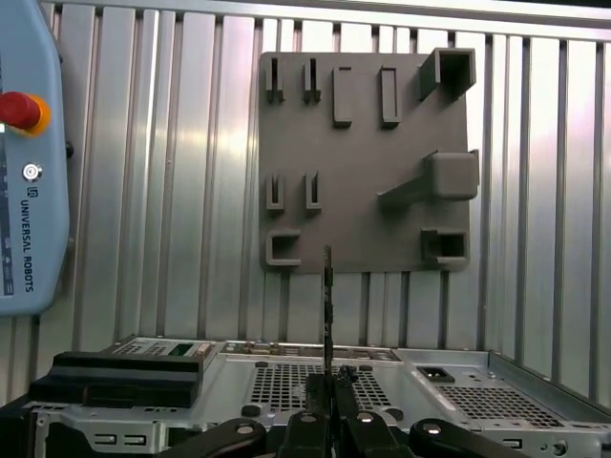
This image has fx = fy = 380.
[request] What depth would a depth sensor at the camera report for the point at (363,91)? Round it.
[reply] 37 centimeters.
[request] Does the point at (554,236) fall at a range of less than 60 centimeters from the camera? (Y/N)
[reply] Y.
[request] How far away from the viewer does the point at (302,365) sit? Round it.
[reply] 30 centimeters.
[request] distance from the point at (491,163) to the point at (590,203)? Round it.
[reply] 11 centimeters.
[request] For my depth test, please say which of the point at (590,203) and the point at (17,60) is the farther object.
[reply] The point at (590,203).
